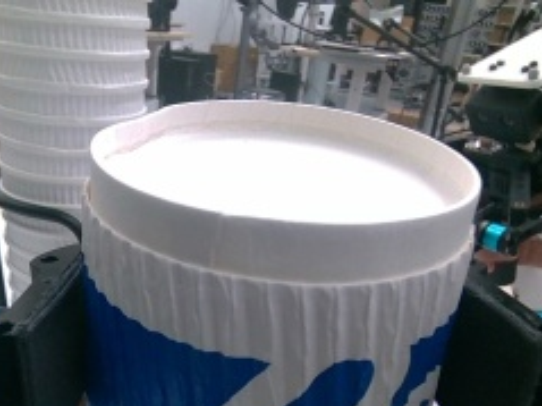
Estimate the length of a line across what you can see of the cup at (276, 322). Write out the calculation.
Actual size ≈ 5.5 cm
Edge pixels: (89, 322), (450, 322)
Size in the image = 450 - 89 = 361 px
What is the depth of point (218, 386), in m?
0.067
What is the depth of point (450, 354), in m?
0.088
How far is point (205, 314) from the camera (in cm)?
6.3
